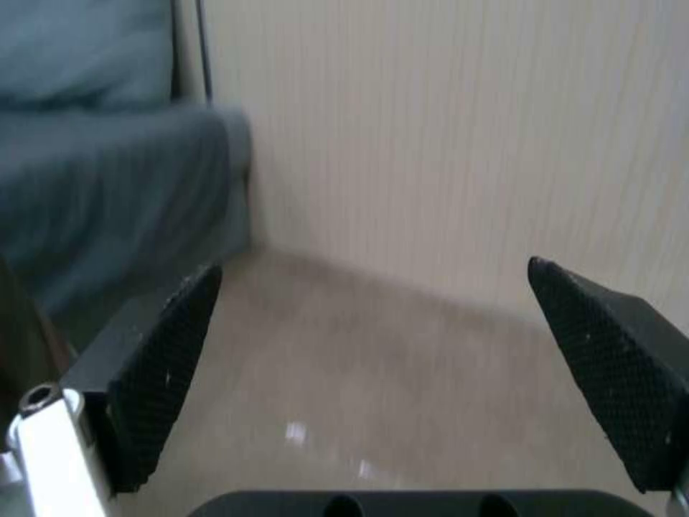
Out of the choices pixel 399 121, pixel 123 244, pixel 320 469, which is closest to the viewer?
pixel 320 469

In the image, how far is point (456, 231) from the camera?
0.765 m

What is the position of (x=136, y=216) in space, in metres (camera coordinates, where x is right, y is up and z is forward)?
(-0.364, 0.056, 0.609)

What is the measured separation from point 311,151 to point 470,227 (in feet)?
1.292

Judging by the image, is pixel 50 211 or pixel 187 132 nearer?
pixel 50 211

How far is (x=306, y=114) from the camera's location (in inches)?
32.39

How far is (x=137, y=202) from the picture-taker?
608 millimetres

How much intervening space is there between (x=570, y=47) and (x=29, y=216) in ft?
2.717

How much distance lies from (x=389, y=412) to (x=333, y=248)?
45.7 centimetres

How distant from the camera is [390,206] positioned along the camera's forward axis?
814 mm

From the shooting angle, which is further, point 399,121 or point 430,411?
point 399,121

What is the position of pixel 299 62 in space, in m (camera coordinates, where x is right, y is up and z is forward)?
(-0.103, 0.329, 0.783)

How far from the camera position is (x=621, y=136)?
0.577 meters

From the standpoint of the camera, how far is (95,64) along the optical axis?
0.732 metres

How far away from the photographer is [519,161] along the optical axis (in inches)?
25.96

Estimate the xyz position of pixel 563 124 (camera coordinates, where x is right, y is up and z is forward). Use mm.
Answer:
(380, 176, 606)

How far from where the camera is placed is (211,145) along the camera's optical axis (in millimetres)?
753

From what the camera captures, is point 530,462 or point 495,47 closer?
point 530,462

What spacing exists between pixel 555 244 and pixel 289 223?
0.629 meters

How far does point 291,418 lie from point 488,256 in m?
0.490

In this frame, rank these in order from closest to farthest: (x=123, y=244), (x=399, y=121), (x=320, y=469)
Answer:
1. (x=320, y=469)
2. (x=123, y=244)
3. (x=399, y=121)

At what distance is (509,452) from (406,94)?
513 mm

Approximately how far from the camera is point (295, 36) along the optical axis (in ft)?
2.510
